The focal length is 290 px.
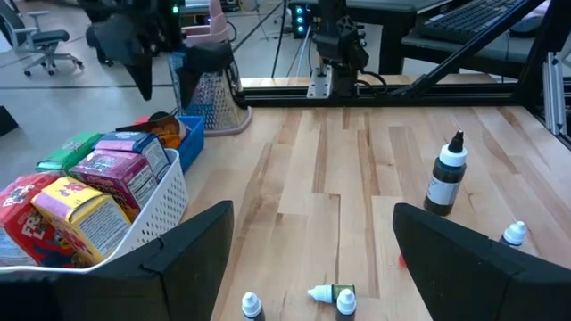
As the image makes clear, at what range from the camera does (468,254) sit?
0.069 metres

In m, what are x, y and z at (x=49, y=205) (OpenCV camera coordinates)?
(-0.213, 0.038, 0.255)

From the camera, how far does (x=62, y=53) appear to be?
12.884 ft

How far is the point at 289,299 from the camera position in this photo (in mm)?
309

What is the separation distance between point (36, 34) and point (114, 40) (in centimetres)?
464.6

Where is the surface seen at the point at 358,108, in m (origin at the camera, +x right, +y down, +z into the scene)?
(0.154, -0.121, 0.636)

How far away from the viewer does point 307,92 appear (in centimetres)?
68.7

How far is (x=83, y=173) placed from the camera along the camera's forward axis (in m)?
0.299

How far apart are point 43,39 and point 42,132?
6.338 feet

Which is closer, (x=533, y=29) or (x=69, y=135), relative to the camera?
(x=533, y=29)

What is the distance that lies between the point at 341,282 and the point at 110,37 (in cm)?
37.5

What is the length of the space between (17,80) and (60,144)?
216.4cm

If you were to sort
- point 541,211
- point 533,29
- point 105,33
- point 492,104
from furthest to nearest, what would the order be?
point 533,29 > point 492,104 > point 541,211 > point 105,33

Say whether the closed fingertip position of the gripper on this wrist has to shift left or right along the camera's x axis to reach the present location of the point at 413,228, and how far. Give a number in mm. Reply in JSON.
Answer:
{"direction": "right", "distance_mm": 30}

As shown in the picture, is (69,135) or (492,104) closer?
(492,104)

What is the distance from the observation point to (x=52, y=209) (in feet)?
0.831

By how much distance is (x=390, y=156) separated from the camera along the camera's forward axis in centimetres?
49.1

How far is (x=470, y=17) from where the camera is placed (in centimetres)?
78.5

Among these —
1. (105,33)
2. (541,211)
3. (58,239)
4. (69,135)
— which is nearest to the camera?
(58,239)

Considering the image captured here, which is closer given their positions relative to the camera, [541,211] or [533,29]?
[541,211]

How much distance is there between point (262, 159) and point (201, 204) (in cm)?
13.7

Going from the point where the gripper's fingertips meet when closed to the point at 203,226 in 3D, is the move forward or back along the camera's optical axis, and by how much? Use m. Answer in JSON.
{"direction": "back", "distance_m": 0.026}

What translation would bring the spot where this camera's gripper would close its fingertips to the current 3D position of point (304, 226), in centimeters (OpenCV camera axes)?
(1.2, 6.5, 27.7)

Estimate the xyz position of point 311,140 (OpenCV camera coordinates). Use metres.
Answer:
(0.045, -0.044, 0.551)

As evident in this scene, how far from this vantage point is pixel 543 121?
53.0cm

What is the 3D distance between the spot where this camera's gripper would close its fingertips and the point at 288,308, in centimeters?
23.4

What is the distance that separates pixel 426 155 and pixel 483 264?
1.515ft
